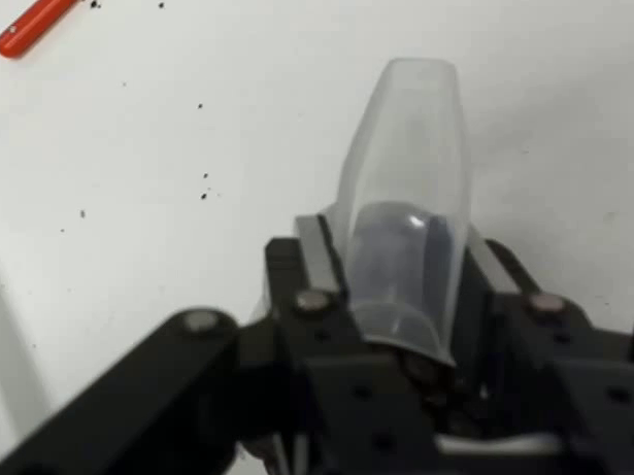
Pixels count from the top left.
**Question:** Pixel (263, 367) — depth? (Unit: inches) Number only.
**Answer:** 4.7

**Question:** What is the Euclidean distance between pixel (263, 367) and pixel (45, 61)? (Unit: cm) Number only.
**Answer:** 34.9

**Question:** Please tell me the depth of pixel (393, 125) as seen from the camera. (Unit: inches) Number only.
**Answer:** 7.2

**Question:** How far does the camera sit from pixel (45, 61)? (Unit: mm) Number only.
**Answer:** 413

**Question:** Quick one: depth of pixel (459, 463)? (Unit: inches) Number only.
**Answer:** 3.8

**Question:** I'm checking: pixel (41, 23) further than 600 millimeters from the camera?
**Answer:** no

